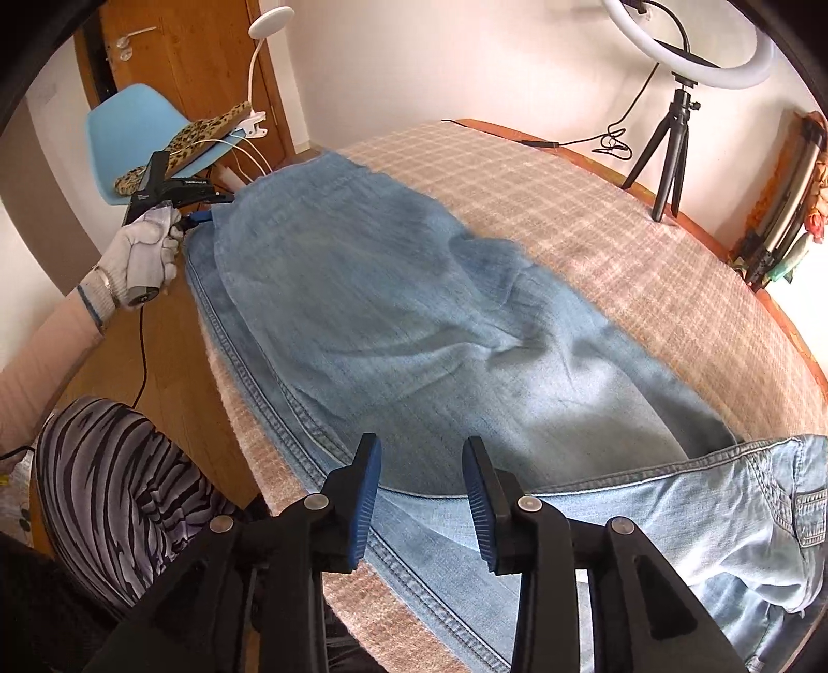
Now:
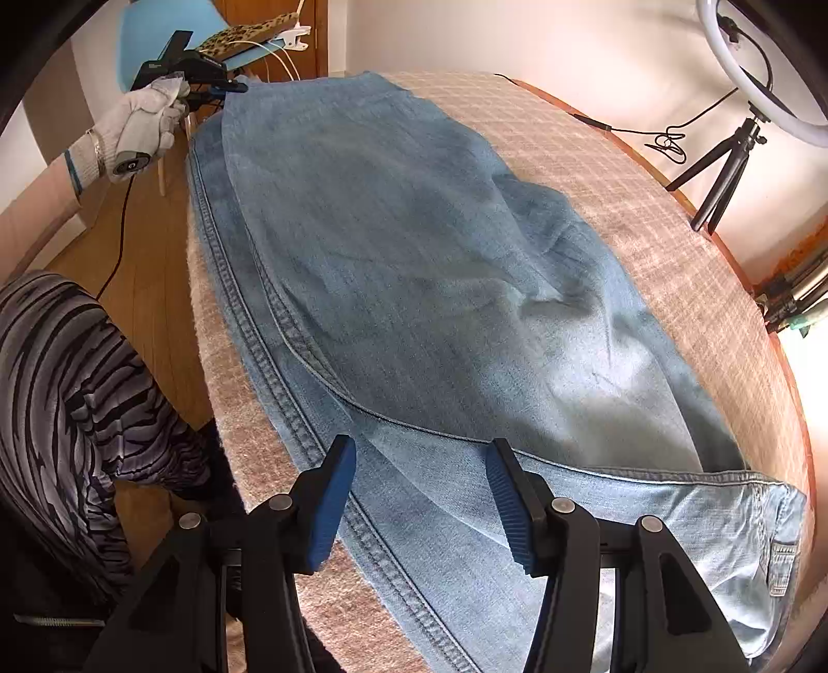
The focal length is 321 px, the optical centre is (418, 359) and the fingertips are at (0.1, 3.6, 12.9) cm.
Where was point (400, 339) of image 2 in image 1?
[394, 410]
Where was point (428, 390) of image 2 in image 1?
[423, 446]
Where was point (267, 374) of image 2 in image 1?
[298, 455]
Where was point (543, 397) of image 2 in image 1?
[516, 432]
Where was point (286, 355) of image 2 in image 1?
[309, 440]
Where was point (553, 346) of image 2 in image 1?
[518, 387]
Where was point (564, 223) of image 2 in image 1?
[514, 274]
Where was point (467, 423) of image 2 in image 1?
[457, 465]
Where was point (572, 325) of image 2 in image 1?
[531, 366]
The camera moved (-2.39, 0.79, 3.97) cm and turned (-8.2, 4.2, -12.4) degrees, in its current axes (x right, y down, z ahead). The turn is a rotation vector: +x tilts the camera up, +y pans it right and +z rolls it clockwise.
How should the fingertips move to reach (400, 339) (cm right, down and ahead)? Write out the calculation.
Same point in image 1: (394, 410)
Lens distortion: small
Without the rotation = (394, 410) rotated by (8.2, -4.2, 12.4) degrees = (365, 355)
Disparity in x = 365 − 400 = -35 px
Pixels from centre = 365 − 418 = -53 px
Depth = (focal length × move right − pixels from centre × move ahead) / disparity = (321 × (-2.39) − (-53) × 3.97) / (-35) = (-767.19 − (-210.41)) / (-35) = -556.78 / (-35) = 15.9 cm
Right of the camera = (x − centre x) × depth / focal length = (400 − 418) × 15.9 / 321 = -0.9 cm
Down from the camera = (y − centre y) × depth / focal length = (339 − 359) × 15.9 / 321 = -1.0 cm
From the fingertips = (right, down, depth) − fingertips = (-0.9, -1.0, 15.9) − (0.1, 3.6, 12.9) = (-1.0, -4.6, 3.0) cm
Between the fingers? no
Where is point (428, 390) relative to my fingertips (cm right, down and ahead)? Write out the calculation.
Same point in image 1: (423, 446)
Lens distortion: small
Without the rotation = (423, 446) rotated by (8.2, -4.2, 12.4) degrees = (386, 395)
Disparity in x = 386 − 428 = -42 px
Pixels from centre = 386 − 418 = -32 px
Depth = (focal length × move right − pixels from centre × move ahead) / disparity = (321 × (-2.39) − (-32) × 3.97) / (-42) = (-767.19 − (-127.04)) / (-42) = -640.15 / (-42) = 15.2 cm
Right of the camera = (x − centre x) × depth / focal length = (428 − 418) × 15.2 / 321 = 0.5 cm
Down from the camera = (y − centre y) × depth / focal length = (390 − 359) × 15.2 / 321 = 1.5 cm
From the fingertips = (right, down, depth) − fingertips = (0.5, 1.5, 15.2) − (0.1, 3.6, 12.9) = (0.4, -2.1, 2.3) cm
Between the fingers? no
